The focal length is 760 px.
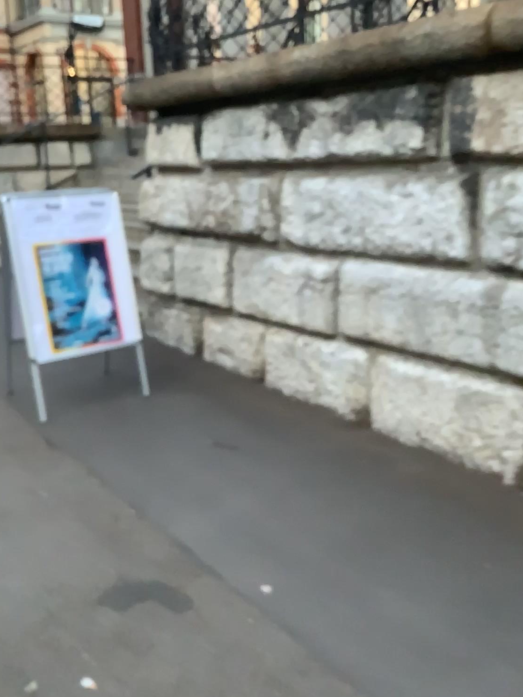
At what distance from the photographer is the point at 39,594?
250 centimetres

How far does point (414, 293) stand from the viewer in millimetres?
3460

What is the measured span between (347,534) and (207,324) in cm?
232

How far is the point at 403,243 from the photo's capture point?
137 inches

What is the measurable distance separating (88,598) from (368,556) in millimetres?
953

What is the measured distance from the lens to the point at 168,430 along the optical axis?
3.84 meters

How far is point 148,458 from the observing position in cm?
352

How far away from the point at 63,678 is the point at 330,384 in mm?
2179

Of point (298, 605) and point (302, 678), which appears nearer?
point (302, 678)

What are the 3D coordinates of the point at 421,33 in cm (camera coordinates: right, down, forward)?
(67, -131, 309)

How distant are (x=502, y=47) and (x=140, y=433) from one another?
2.39 m

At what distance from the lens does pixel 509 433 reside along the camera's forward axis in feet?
10.3

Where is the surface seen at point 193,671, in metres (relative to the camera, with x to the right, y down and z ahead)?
(-0.19, 0.89, 2.15)

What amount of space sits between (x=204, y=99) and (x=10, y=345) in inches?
73.9

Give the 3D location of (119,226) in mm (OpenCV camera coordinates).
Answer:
(-869, -749, 4609)

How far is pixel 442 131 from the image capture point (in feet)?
10.7

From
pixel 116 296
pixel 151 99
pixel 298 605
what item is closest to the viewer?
pixel 298 605

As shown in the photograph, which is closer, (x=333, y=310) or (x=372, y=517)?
(x=372, y=517)

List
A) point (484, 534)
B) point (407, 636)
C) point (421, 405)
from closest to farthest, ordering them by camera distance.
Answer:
point (407, 636), point (484, 534), point (421, 405)

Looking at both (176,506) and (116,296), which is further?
(116,296)

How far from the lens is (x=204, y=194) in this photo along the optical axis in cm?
482

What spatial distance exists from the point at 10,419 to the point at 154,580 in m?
1.77

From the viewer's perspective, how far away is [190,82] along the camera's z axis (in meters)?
4.55
